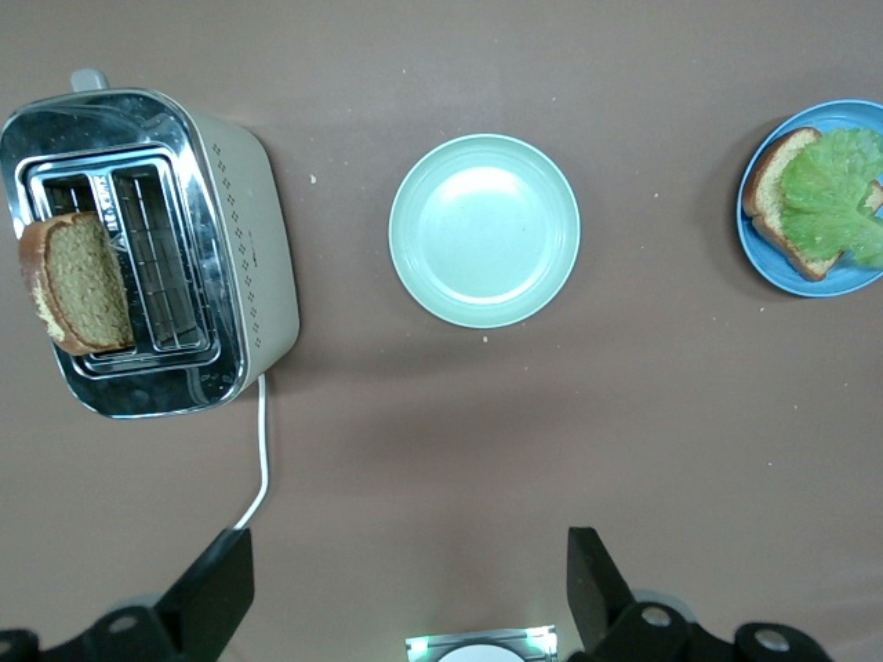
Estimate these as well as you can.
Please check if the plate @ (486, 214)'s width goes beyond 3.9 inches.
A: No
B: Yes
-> B
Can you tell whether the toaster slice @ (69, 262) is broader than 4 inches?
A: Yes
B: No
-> B
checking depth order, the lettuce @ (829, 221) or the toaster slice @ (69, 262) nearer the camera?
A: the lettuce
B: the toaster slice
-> B
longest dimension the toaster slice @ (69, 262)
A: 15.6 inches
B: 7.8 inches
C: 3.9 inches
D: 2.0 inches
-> C
